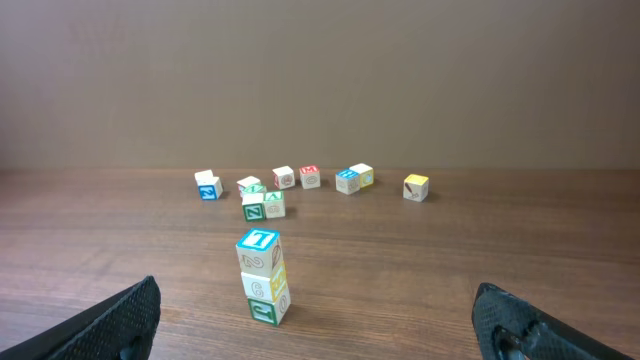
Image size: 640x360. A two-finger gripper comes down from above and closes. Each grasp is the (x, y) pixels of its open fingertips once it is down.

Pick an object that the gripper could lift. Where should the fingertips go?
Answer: [[406, 200], [434, 189]]

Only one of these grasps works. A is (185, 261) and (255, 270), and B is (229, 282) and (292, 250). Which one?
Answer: B

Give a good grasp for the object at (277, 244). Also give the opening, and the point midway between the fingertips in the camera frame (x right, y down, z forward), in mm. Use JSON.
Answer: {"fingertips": [[225, 263], [301, 270]], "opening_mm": 76, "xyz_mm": [-50, 82, 303]}

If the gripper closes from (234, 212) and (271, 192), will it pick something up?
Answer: Yes

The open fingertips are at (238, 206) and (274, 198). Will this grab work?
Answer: Yes

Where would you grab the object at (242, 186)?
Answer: [[237, 211], [289, 200]]

